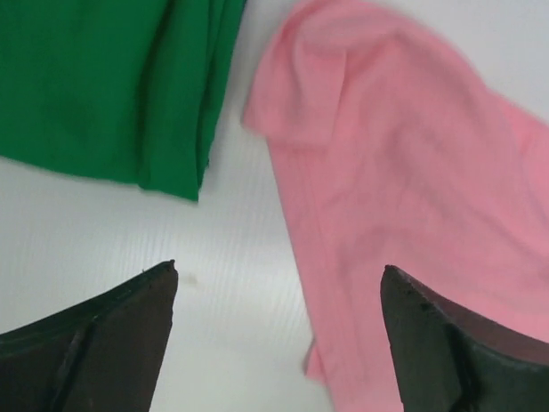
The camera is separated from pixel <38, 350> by 7.2cm.
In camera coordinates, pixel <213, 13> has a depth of 20.0cm.
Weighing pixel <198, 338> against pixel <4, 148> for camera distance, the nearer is pixel <4, 148>.
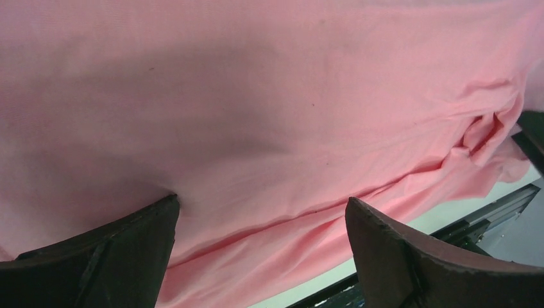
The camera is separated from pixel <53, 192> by 11.7cm.
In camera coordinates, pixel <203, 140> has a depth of 13.9cm.
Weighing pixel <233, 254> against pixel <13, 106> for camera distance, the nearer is pixel <13, 106>.
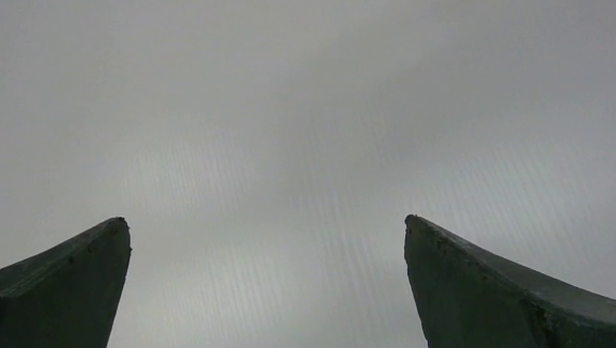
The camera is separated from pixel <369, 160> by 30.0cm.
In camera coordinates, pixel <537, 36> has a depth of 27.9cm.
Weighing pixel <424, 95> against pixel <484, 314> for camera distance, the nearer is pixel <484, 314>.
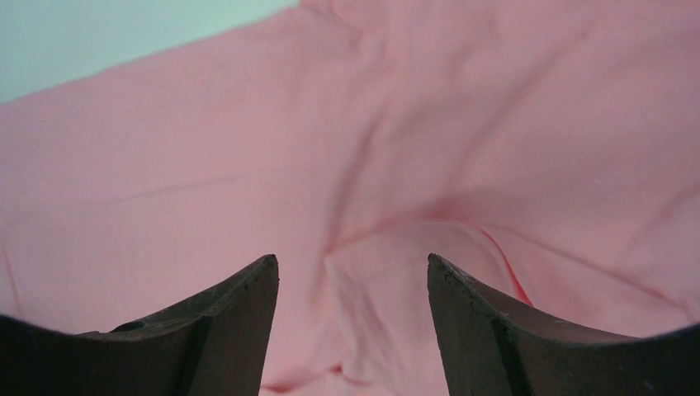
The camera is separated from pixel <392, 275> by 22.3cm.
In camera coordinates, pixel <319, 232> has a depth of 23.6cm.
